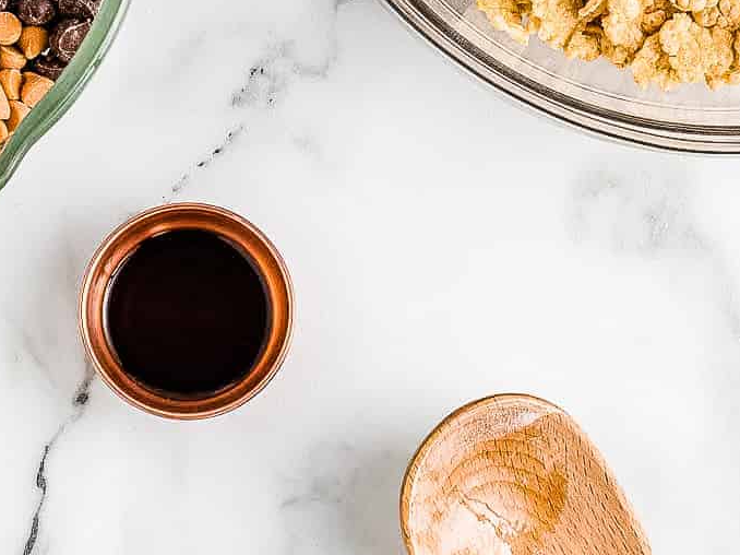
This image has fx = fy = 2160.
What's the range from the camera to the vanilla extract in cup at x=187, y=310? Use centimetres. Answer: 63.9 cm
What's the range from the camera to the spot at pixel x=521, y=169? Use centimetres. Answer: 65.2 cm
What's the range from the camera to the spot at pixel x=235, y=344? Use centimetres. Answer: 64.0 cm
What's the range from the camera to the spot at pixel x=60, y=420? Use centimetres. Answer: 65.5 cm
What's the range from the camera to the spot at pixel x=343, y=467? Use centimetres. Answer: 65.8 cm
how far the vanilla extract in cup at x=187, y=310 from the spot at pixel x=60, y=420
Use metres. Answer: 0.052 m
